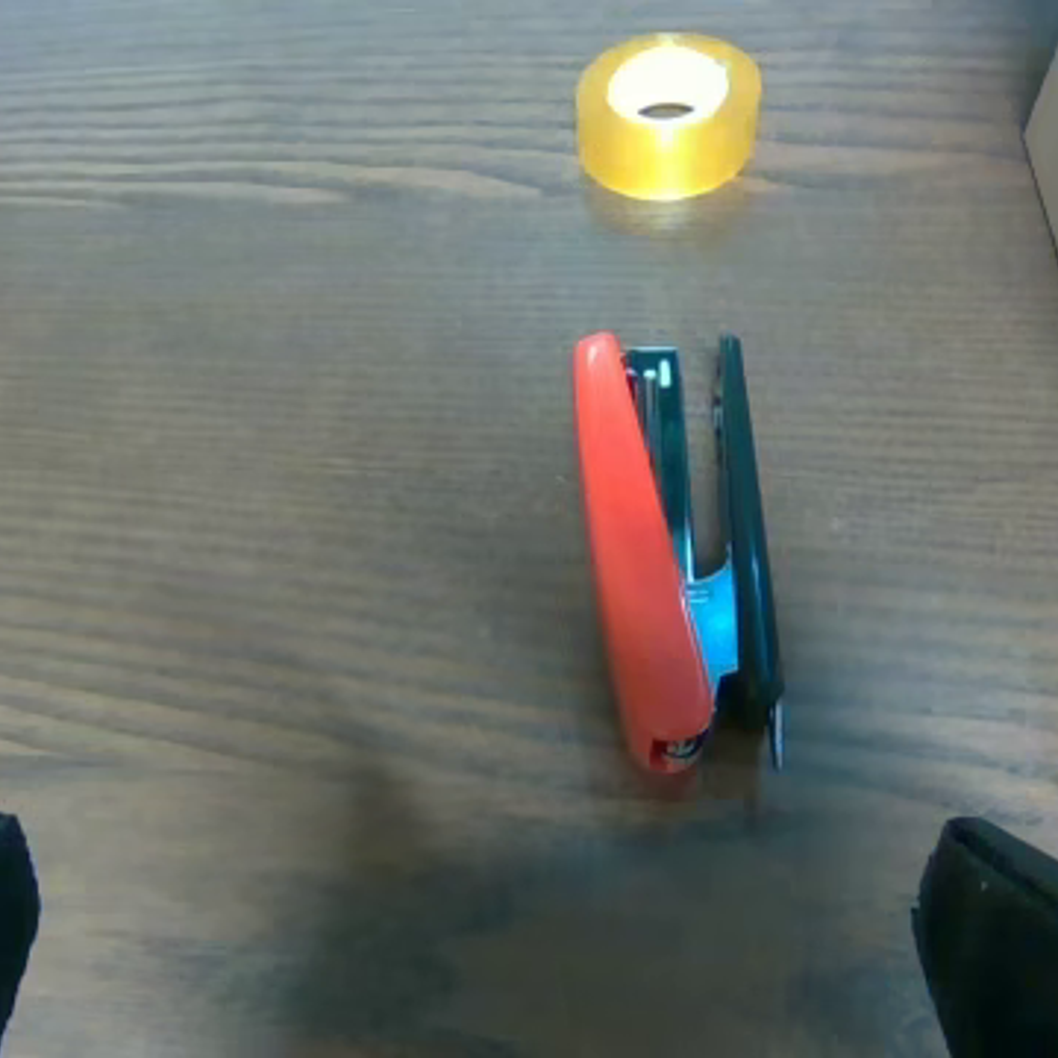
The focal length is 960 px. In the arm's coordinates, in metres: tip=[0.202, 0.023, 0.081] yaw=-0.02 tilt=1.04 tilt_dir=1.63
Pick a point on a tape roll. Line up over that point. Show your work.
Tape roll: pixel (674, 86)
Going straight down, the gripper lands at: (522, 993)
Error right in the picture ~ 0.051 m
Error up in the picture ~ 0.236 m
Picture right, in the arm's axes = (cos(yaw), sin(yaw)) = (cos(-0.02), sin(-0.02)) = (1.000, -0.020)
Picture up, in the arm's axes = (-sin(yaw), cos(yaw)) = (0.020, 1.000)
Move = error right * picture right + error up * picture up = 0.051 * (1.000, -0.020) + 0.236 * (0.020, 1.000) = (0.056, 0.235) m
Target = tip + move = (0.202, 0.023) + (0.056, 0.235) = (0.258, 0.258) m
Length of the move = sqrt(0.056**2 + 0.235**2) = 0.242 m
Lined up already (within 0.02 m)? 0.242 >= 0.02, so no
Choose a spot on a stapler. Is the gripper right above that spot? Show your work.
Stapler: pixel (686, 618)
Going straight down, the gripper lands at: (522, 993)
Error right in the picture ~ 0.034 m
Error up in the picture ~ 0.062 m
Picture right, in the arm's axes = (cos(yaw), sin(yaw)) = (cos(-0.02), sin(-0.02)) = (1.000, -0.020)
Picture up, in the arm's axes = (-sin(yaw), cos(yaw)) = (0.020, 1.000)
Move = error right * picture right + error up * picture up = 0.034 * (1.000, -0.020) + 0.062 * (0.020, 1.000) = (0.035, 0.061) m
Target = tip + move = (0.202, 0.023) + (0.035, 0.061) = (0.237, 0.084) m
Length of the move = sqrt(0.035**2 + 0.061**2) = 0.070 m
Lined up (within 0.02 m)? 0.070 >= 0.02, so no
